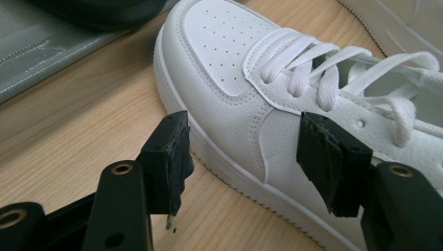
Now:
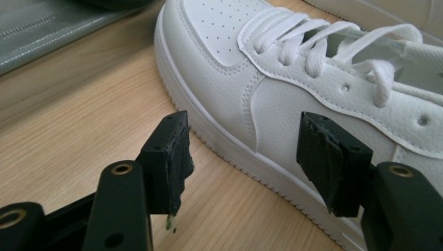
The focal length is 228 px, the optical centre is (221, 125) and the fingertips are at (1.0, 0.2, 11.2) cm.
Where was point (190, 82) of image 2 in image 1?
[193, 110]
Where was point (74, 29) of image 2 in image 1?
[69, 54]
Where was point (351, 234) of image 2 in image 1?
out of view
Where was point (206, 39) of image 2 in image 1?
[209, 66]
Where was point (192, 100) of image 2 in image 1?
[196, 129]
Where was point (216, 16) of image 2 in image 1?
[219, 40]
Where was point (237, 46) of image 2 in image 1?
[243, 74]
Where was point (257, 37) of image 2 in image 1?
[264, 65]
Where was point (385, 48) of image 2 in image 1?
[397, 75]
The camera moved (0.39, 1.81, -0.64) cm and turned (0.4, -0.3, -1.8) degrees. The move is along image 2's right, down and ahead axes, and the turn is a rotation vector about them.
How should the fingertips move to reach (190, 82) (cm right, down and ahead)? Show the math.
Same point in image 1: (193, 110)
Lens distortion: small
Without the rotation = (193, 110) rotated by (-0.4, 0.3, 1.8) degrees = (195, 111)
Parallax in y = 111 − 82 = 29 px
Pixels from centre = 111 − 125 = -14 px
Depth = (focal length × move down − pixels from centre × move ahead) / parallax = (228 × 1.81 − (-14) × (-0.64)) / 29 = (412.68 − 8.96) / 29 = 403.72 / 29 = 13.9 cm
Right of the camera = (x − centre x) × depth / focal length = (190 − 221) × 13.9 / 228 = -1.9 cm
Down from the camera = (y − centre y) × depth / focal length = (82 − 125) × 13.9 / 228 = -2.6 cm
Offset = (right, down, depth) − fingertips = (-1.9, -2.6, 13.9) − (1.0, 0.2, 11.2) = (-2.9, -2.8, 2.7) cm
Between the fingers? no
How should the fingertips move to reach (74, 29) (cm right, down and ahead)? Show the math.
Same point in image 1: (69, 54)
Lens distortion: small
Without the rotation = (69, 54) rotated by (-0.4, 0.3, 1.8) degrees = (73, 51)
Parallax in y = 51 − 29 = 22 px
Pixels from centre = 51 − 125 = -74 px
Depth = (focal length × move down − pixels from centre × move ahead) / parallax = (228 × 1.81 − (-74) × (-0.64)) / 22 = (412.68 − 47.36) / 22 = 365.32 / 22 = 16.6 cm
Right of the camera = (x − centre x) × depth / focal length = (74 − 221) × 16.6 / 228 = -10.7 cm
Down from the camera = (y − centre y) × depth / focal length = (29 − 125) × 16.6 / 228 = -7.0 cm
Offset = (right, down, depth) − fingertips = (-10.7, -7.0, 16.6) − (1.0, 0.2, 11.2) = (-11.7, -7.2, 5.4) cm
Between the fingers? no
